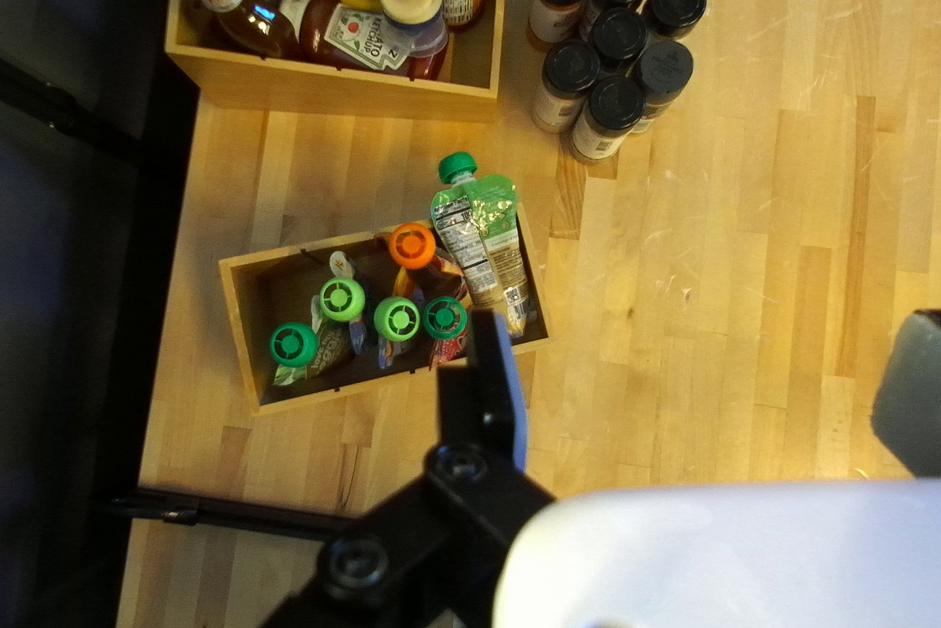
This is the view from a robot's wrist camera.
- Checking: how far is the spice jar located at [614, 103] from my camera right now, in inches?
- 21.3 in
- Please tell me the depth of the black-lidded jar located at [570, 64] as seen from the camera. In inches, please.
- 21.5 in
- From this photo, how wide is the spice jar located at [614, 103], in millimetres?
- 40 mm
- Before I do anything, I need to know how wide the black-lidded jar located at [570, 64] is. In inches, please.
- 1.6 in
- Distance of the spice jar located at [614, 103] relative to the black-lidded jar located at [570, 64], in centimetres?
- 4.7 cm
